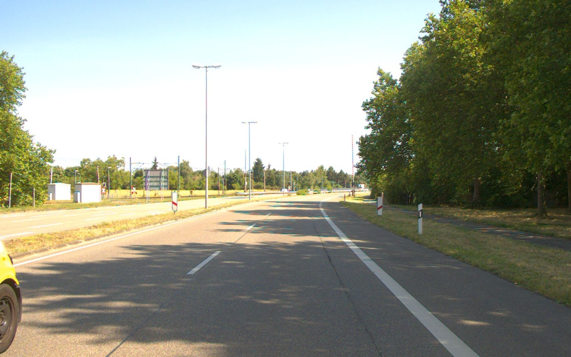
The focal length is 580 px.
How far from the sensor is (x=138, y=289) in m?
9.08

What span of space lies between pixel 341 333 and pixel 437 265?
6335 mm

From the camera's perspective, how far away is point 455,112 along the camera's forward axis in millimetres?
37797

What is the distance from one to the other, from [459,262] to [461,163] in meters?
22.4

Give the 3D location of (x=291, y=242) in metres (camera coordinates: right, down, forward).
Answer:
(0.18, 1.82, 17.38)

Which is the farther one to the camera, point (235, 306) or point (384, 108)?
point (384, 108)

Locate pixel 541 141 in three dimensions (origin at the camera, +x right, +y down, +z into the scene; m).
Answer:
(9.87, -1.35, 22.16)

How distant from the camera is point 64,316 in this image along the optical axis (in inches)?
282

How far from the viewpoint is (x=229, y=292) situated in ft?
29.0

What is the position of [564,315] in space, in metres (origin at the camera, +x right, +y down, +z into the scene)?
(3.54, 1.66, 7.26)

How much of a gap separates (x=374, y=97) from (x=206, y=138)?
87.2 feet

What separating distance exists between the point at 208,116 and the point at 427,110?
16214mm

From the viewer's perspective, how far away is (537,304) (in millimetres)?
7951

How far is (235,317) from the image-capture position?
701 centimetres

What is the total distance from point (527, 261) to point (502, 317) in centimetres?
585

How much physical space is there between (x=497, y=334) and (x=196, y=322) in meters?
3.40

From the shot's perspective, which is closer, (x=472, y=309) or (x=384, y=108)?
(x=472, y=309)

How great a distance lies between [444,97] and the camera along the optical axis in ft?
110

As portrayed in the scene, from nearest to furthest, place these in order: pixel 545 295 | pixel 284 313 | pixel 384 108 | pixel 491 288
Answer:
pixel 284 313
pixel 545 295
pixel 491 288
pixel 384 108

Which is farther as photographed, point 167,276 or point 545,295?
point 167,276

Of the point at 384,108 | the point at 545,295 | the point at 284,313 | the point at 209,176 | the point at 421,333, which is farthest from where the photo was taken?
the point at 384,108

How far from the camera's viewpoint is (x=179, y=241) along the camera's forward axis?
17.6 metres

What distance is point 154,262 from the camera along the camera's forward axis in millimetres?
12382
